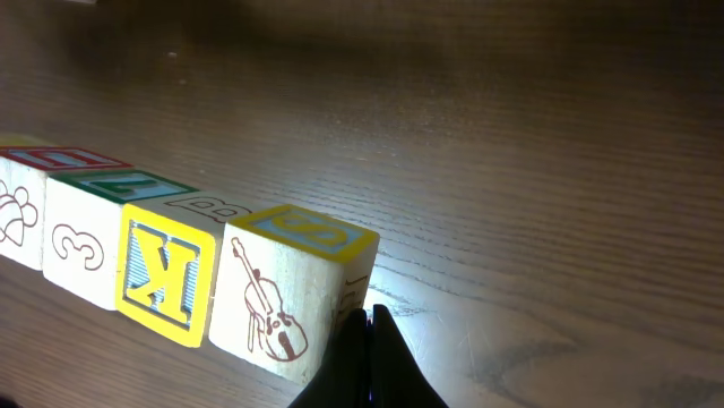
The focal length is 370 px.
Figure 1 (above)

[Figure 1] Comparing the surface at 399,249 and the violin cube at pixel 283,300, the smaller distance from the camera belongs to the violin cube at pixel 283,300.
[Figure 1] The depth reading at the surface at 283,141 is 22 centimetres.
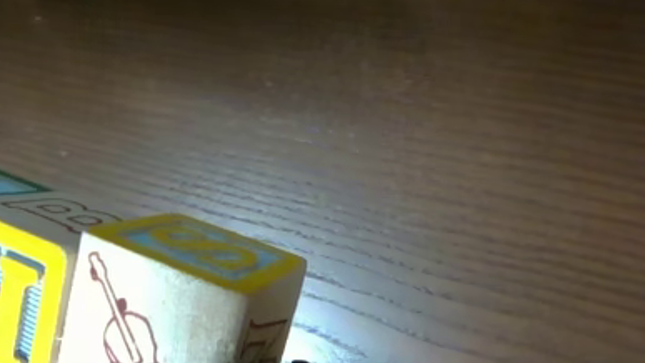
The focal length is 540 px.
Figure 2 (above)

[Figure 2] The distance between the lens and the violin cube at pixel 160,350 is 8 centimetres.
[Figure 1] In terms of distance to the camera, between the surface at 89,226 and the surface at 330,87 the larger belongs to the surface at 330,87.
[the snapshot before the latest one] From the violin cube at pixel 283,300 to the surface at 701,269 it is 22 centimetres.
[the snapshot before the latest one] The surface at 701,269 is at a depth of 18 centimetres.
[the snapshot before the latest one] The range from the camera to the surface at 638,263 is 19 centimetres.
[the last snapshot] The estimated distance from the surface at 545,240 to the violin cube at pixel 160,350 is 16 centimetres.
